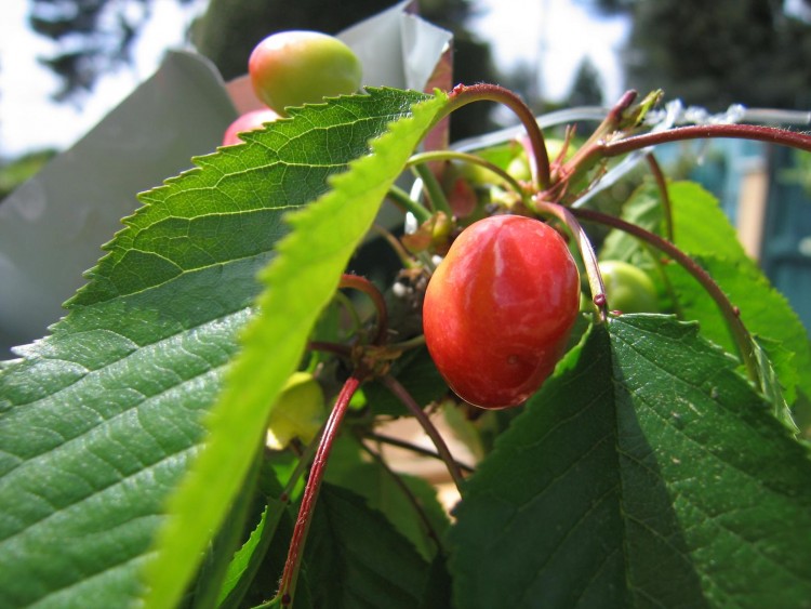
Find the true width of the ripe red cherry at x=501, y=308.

about 1.6 centimeters

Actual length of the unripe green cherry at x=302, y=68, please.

about 1.6 centimeters

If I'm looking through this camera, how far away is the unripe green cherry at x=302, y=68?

about 13.6 centimeters

